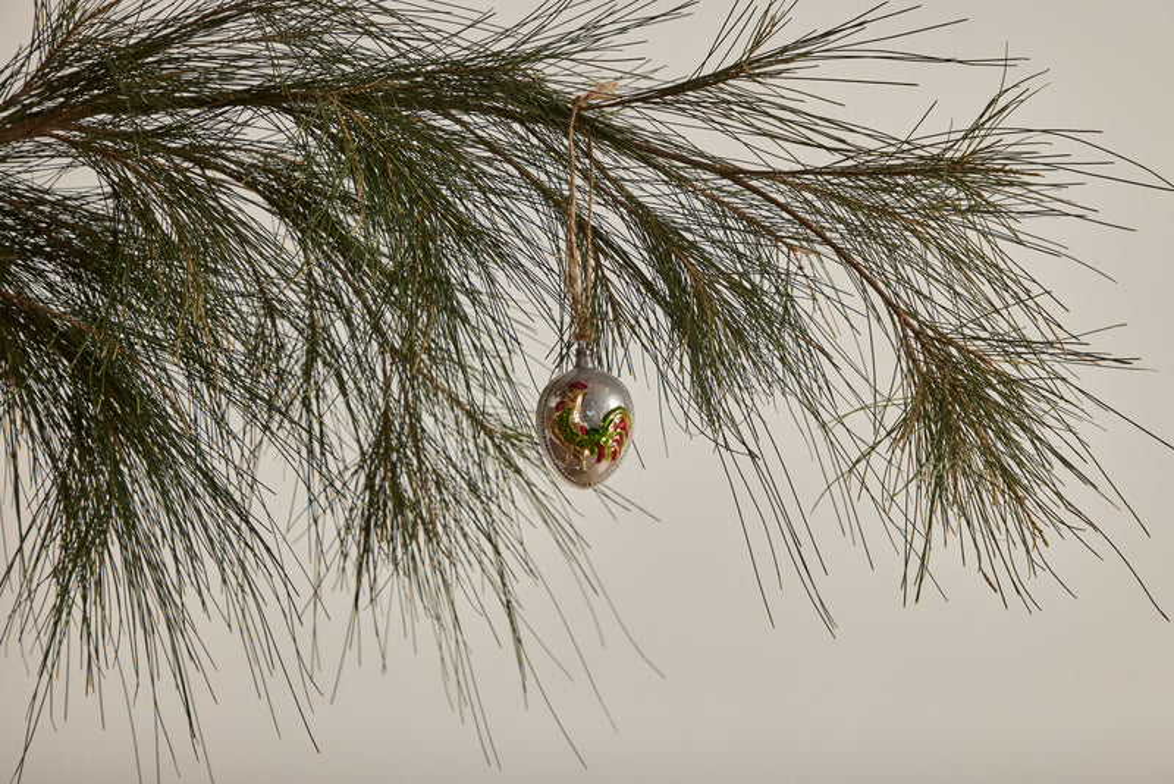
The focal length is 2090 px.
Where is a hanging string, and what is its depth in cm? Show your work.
Pixel: (573, 256)
Edge pixels: (578, 341), (584, 94)
Apparent size = √((584 - 578)² + (341 - 94)²) = 247 px
Physical size ≈ 11.1 cm
Distance from the camera = focal length · physical size / apparent size = 2090 · 11.1 / 247 = 93.9 cm
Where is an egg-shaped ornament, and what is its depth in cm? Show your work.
Pixel: (584, 423)
Edge pixels: (583, 486), (586, 350)
Apparent size = √((586 - 583)² + (486 - 350)²) = 136 px
Physical size ≈ 6.2 cm
Distance from the camera = focal length · physical size / apparent size = 2090 · 6.2 / 136 = 95.3 cm
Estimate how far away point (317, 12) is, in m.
1.063
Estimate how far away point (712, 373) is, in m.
1.007
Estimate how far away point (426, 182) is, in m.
0.964
